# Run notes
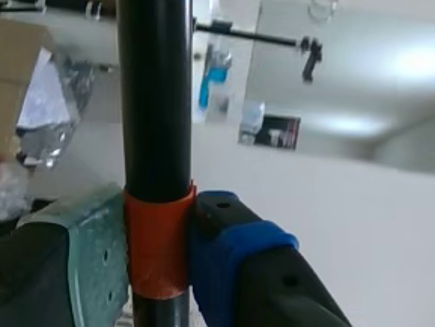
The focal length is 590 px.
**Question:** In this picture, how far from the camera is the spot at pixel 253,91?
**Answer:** Approximately 8.1 feet.

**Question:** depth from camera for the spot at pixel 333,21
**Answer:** Approximately 8.1 feet.

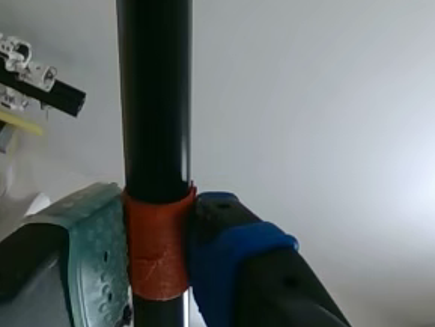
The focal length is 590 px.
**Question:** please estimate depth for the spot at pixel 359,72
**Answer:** Approximately 5.1 feet.

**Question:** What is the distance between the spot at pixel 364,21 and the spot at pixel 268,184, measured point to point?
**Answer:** Approximately 2.9 feet.

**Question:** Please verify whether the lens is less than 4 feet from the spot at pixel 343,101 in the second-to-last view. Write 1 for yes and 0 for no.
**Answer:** 0

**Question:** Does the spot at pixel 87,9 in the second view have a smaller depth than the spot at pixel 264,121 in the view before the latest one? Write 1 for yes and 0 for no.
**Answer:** 1

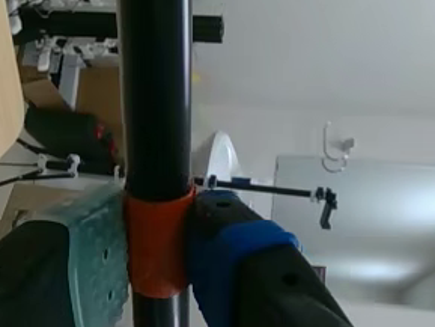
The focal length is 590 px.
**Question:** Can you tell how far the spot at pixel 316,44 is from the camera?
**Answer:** Approximately 7.1 feet.

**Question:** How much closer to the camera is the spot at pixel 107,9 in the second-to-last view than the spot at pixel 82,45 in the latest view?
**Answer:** 1.4 feet.

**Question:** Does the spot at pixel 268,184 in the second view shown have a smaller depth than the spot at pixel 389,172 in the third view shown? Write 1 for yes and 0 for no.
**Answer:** 1

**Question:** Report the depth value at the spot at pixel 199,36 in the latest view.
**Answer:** Approximately 6.0 feet.

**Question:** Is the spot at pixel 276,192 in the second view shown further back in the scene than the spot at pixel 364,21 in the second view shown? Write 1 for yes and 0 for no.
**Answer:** 1

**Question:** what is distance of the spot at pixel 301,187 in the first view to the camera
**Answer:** Approximately 8.0 feet.

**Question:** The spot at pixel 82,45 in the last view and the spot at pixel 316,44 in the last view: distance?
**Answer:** Approximately 2.8 feet.

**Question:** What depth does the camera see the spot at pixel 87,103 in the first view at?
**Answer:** Approximately 7.8 feet.

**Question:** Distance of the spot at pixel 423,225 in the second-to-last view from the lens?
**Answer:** Approximately 6.7 feet.

